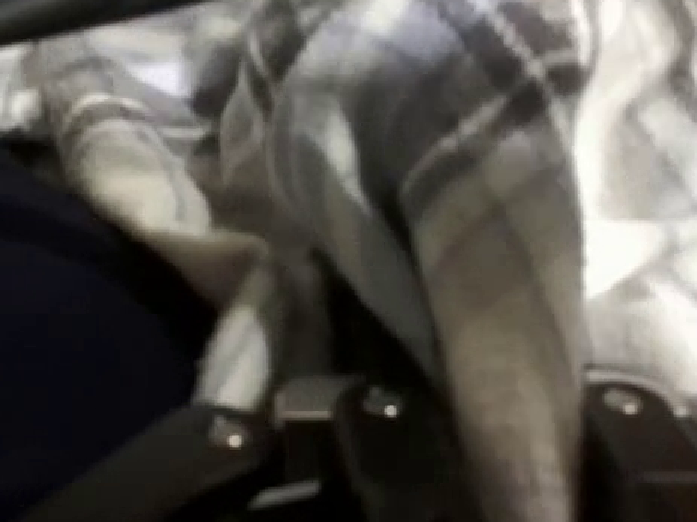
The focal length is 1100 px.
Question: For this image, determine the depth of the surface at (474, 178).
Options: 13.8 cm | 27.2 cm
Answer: 13.8 cm

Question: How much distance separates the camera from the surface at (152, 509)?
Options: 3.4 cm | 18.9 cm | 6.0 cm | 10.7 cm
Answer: 10.7 cm

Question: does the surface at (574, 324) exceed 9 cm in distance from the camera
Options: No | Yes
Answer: Yes

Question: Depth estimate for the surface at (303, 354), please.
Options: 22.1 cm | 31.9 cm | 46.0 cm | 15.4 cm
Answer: 15.4 cm

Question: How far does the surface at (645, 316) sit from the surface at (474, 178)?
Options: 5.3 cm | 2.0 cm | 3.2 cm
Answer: 3.2 cm

